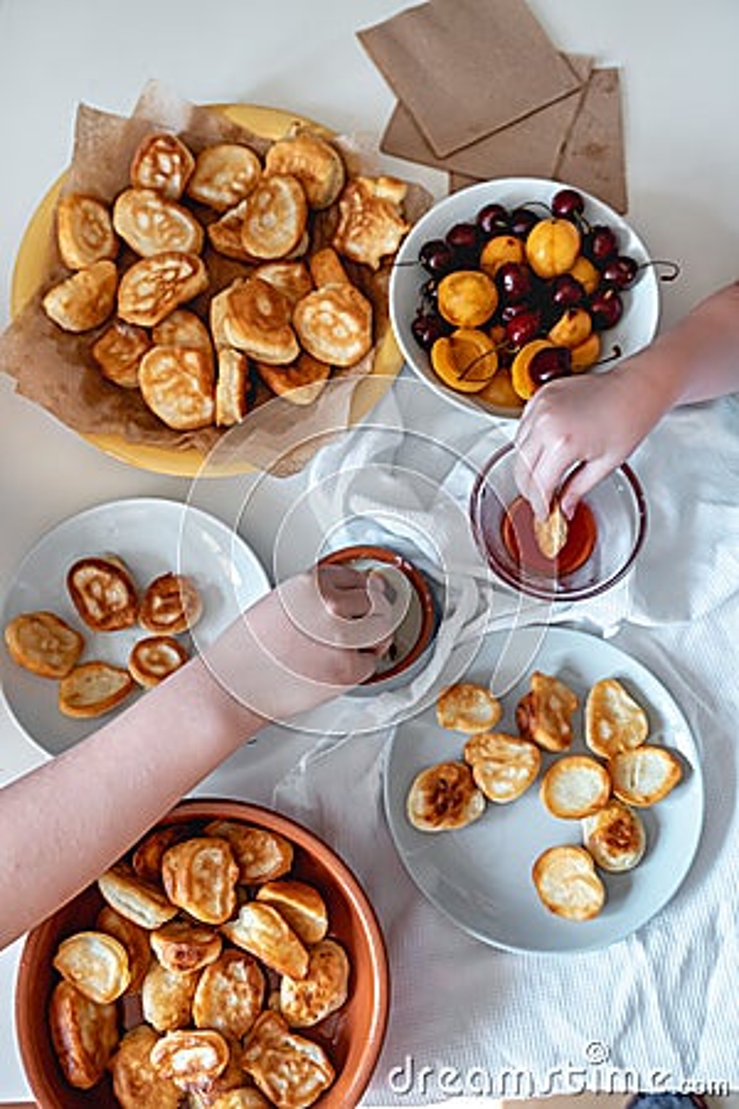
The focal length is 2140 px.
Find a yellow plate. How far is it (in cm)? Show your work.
Position in the image: (163, 454)
Opposite edges: (40, 203), (355, 420)
Size in the image = sqrt((355 - 40)**2 + (420 - 203)**2) = 383 px
True size ~ 25.4 cm
Distance from the camera = focal length * true size / size in the image = 2140 * 25.4 / 383 = 141.9 cm
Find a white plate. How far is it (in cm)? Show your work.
Position in the image: (525, 826)
Opposite edges: (496, 945), (599, 639)
Size in the image = sqrt((599 - 496)**2 + (945 - 639)**2) = 323 px
True size ~ 20.5 cm
Distance from the camera = focal length * true size / size in the image = 2140 * 20.5 / 323 = 135.8 cm
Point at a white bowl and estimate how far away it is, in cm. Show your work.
Position in the image: (511, 198)
Opposite edges: (390, 279), (654, 272)
Size in the image = sqrt((654 - 390)**2 + (279 - 272)**2) = 264 px
True size ~ 17.5 cm
Distance from the camera = focal length * true size / size in the image = 2140 * 17.5 / 264 = 141.9 cm
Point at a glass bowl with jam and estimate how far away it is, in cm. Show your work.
Position in the image: (585, 533)
Opposite edges: (471, 521), (641, 543)
Size in the image = sqrt((641 - 471)**2 + (543 - 521)**2) = 171 px
True size ~ 11.0 cm
Distance from the camera = focal length * true size / size in the image = 2140 * 11.0 / 171 = 137.7 cm
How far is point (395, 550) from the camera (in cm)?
133.4
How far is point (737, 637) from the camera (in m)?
1.403
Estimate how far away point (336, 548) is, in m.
1.344
